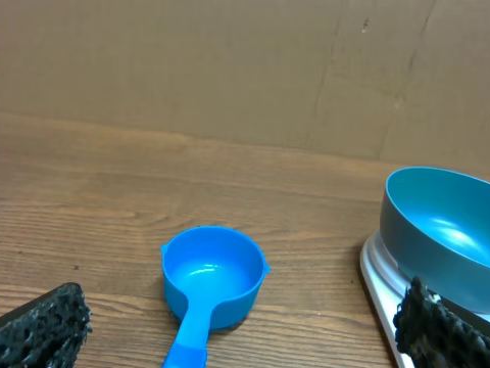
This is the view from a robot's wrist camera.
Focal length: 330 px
### Which way should I jog the tool to line it up with the white scale @ column 386, row 281, left or right?
1) left
2) right
2

### What left-right shift would put the TCP in line with the blue bowl @ column 486, row 246?
1) 0.255m to the left
2) 0.255m to the right
2

### How far should you strafe to line up with the small blue scoop @ column 215, row 269?
1) 0.033m to the left
2) 0.033m to the right
1

### Work out how far the blue bowl @ column 486, row 246 is from the camera's viewpoint.
1) 0.196m
2) 0.355m
2

### Is the white scale @ column 386, row 281 beyond where the jaws end up after a 0.3m advance along their pointing direction?
1) Yes
2) No
2

